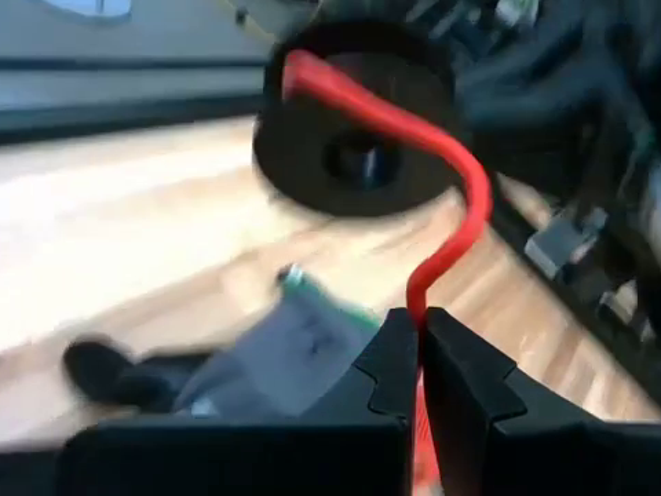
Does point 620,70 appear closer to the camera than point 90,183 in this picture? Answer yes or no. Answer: Yes.
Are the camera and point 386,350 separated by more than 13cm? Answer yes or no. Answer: No.
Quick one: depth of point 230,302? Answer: 32.3cm.
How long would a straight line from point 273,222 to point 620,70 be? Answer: 29.6cm.
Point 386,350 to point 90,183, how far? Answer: 31.8cm.
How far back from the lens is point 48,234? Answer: 29.5cm.
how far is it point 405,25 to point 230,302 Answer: 23.4cm.
